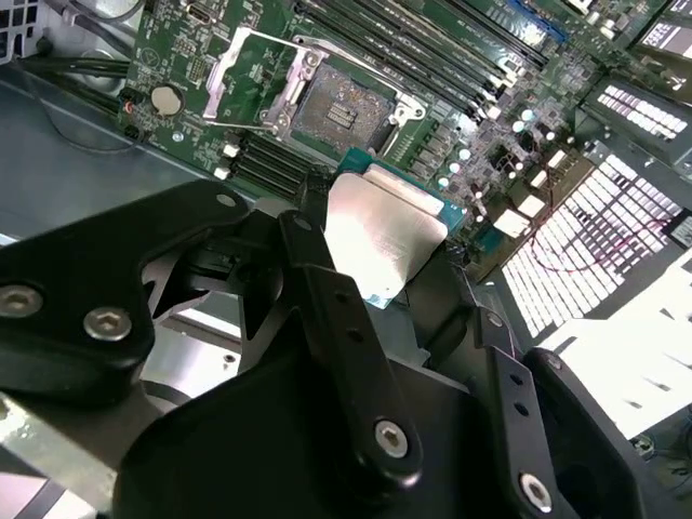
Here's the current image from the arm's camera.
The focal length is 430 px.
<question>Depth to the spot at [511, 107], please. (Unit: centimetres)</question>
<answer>30.1 cm.</answer>
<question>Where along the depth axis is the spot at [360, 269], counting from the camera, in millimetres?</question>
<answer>The camera is 155 mm from the spot at [360, 269].</answer>
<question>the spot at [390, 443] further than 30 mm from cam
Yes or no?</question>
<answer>Yes.</answer>
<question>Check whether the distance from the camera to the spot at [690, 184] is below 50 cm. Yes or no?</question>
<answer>Yes.</answer>
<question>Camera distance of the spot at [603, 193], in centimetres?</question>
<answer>The spot at [603, 193] sits about 27.3 cm away.</answer>
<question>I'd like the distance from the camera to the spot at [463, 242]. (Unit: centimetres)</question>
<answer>36.9 cm.</answer>
